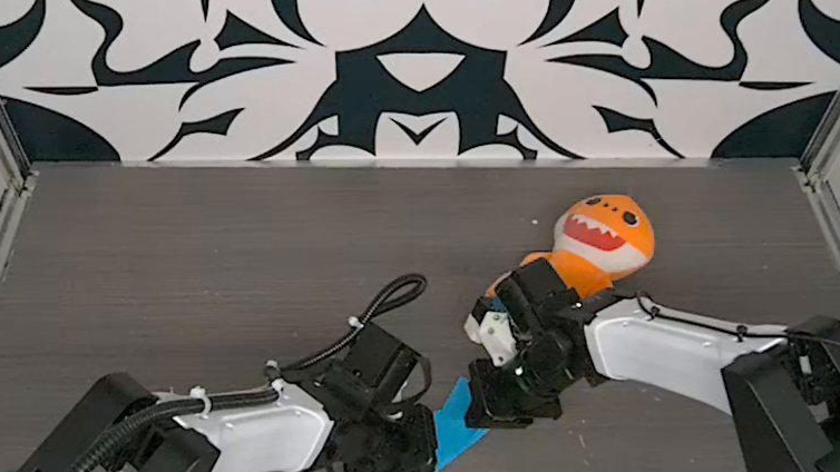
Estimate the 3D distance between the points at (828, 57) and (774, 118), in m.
0.11
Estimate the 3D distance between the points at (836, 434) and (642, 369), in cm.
16.2
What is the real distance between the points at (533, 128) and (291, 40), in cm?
37.7
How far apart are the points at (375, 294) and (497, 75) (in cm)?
50.9
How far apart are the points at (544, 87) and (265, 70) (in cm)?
39.1
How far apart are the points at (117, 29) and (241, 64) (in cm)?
16.6
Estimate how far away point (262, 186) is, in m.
1.26
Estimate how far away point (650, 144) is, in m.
1.28
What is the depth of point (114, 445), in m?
0.46
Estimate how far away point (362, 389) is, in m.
0.76
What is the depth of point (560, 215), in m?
1.11
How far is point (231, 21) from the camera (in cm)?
110.5
